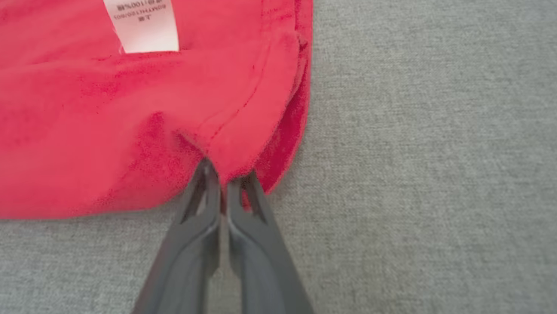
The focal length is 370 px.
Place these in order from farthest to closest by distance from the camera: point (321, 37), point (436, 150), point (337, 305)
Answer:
point (321, 37) > point (436, 150) > point (337, 305)

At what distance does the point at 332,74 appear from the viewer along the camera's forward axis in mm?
160

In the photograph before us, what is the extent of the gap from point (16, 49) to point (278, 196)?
0.545 feet

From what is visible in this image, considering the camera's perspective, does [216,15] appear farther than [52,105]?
Yes

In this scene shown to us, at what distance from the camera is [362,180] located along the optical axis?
13.0 centimetres

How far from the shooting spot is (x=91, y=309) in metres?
0.114

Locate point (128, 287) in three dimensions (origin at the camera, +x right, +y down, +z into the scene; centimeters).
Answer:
(-4.8, 4.2, 11.6)

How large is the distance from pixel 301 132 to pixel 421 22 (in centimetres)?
8.9

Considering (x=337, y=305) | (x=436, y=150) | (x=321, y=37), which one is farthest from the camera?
(x=321, y=37)

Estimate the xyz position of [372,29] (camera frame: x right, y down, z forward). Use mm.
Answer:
(44, -60, 176)

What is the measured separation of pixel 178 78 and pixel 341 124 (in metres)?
0.067

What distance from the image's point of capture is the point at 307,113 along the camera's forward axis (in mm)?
142

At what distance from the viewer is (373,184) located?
13.0 centimetres

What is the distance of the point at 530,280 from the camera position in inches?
4.40

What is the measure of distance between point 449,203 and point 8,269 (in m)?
0.150

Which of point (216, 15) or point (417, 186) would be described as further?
point (216, 15)

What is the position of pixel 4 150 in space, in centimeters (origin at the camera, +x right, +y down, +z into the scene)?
(-11.0, -0.2, 13.7)

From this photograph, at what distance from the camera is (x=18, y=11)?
20.5cm

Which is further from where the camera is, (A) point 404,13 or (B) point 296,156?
(A) point 404,13

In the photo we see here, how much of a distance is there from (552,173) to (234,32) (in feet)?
0.438

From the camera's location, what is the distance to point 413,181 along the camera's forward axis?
0.130 m

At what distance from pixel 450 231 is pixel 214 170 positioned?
0.075m

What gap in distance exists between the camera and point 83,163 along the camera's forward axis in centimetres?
12.9
